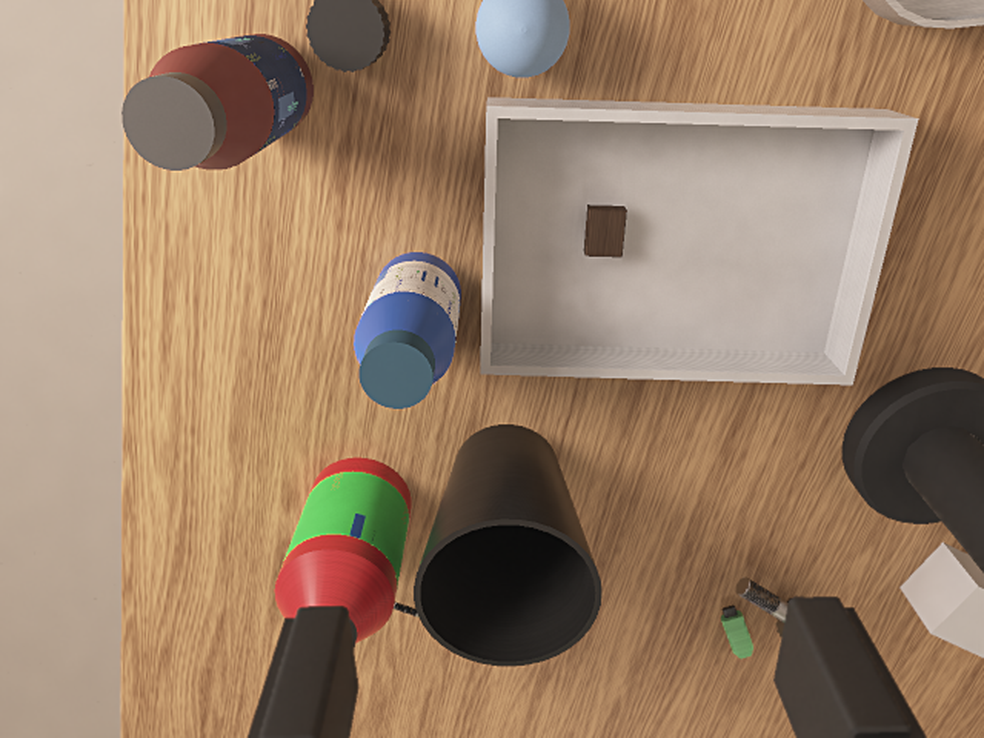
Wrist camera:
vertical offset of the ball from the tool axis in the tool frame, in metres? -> Roughly 0.074 meters up.
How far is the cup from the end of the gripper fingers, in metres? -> About 0.304 meters from the cup.
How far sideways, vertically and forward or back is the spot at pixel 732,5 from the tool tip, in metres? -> 0.095 meters to the right, 0.083 meters up and 0.291 meters forward in the hand's frame.
